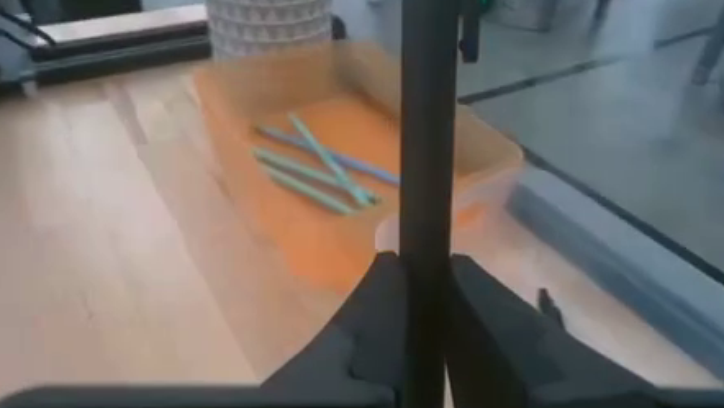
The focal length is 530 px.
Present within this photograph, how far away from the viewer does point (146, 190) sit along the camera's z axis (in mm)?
454

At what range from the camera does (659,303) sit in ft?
1.209

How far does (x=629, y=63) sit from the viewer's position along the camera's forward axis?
3.059 m

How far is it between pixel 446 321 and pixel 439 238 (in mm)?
15

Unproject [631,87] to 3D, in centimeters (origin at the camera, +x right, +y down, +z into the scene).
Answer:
(141.1, -60.9, 276.9)

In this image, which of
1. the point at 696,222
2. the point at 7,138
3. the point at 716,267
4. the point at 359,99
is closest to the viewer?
the point at 7,138

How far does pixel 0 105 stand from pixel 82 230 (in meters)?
0.251

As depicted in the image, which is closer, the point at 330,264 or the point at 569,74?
the point at 330,264

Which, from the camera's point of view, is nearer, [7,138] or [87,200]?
[87,200]

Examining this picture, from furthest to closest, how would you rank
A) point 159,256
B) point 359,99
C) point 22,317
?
1. point 359,99
2. point 159,256
3. point 22,317

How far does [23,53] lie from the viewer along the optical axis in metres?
0.590

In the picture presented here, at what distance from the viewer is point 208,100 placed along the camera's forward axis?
47.4 cm

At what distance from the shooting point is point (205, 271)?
0.383 metres

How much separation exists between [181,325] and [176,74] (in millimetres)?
395

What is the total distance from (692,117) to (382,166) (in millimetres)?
2615

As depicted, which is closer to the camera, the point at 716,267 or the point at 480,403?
the point at 480,403

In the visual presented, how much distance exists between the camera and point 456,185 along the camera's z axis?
0.379 m

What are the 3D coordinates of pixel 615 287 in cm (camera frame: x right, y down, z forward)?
(18.7, 6.2, 39.2)

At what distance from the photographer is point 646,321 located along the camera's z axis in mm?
370

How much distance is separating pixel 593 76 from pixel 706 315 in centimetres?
281.5

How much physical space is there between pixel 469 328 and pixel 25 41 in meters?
0.689

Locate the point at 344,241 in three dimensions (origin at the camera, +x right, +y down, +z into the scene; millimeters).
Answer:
(-12, 25, 356)

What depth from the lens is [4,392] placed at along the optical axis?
296 millimetres
